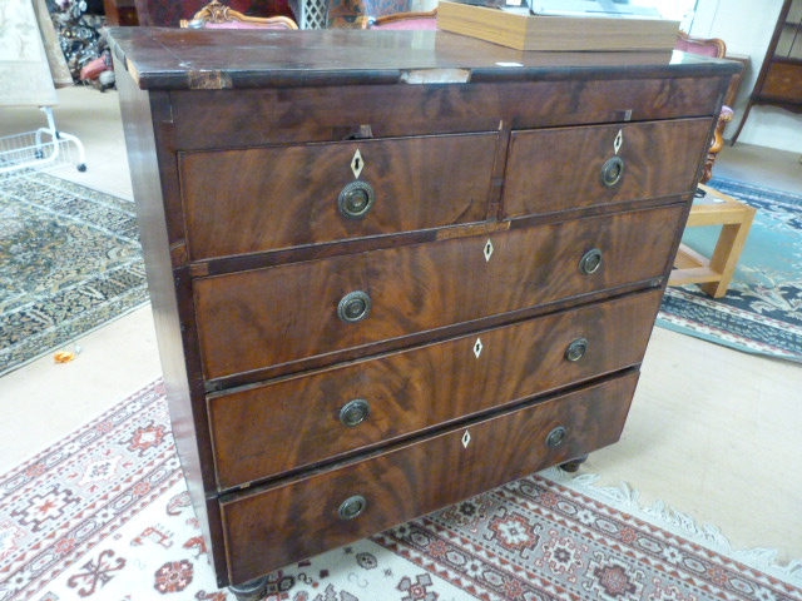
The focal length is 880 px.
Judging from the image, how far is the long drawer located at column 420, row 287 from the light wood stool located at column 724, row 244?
6.4 feet
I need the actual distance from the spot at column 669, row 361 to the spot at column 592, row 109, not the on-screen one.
4.7 feet
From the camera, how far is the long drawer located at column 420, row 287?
5.3 feet
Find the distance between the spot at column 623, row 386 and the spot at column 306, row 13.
8.1 feet
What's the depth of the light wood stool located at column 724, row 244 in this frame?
10.5 feet
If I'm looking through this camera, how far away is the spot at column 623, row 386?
6.8 feet
